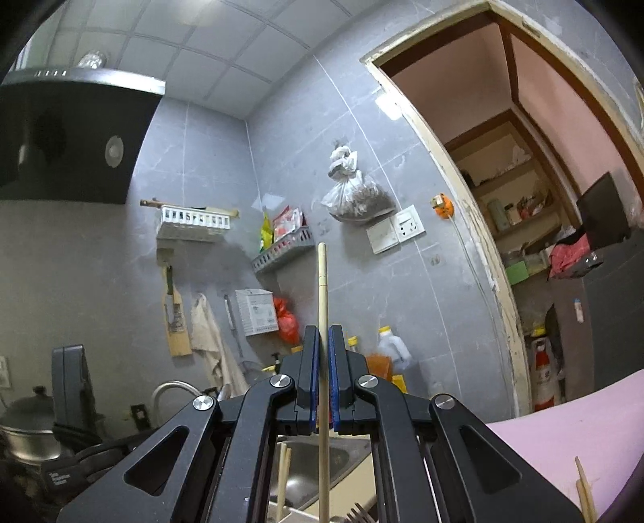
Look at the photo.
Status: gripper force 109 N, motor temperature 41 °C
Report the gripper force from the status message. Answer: 109 N
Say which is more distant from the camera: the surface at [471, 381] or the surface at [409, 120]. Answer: the surface at [409, 120]
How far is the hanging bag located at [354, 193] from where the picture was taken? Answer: 68.2 centimeters
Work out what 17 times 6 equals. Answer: 102
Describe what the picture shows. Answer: A gripper holds a thin wooden stick upright in a grey-tiled kitchen with a sink, wall-mounted racks, a range hood and an open doorway on the right.
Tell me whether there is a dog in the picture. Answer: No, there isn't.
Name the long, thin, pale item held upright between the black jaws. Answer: A chopstick
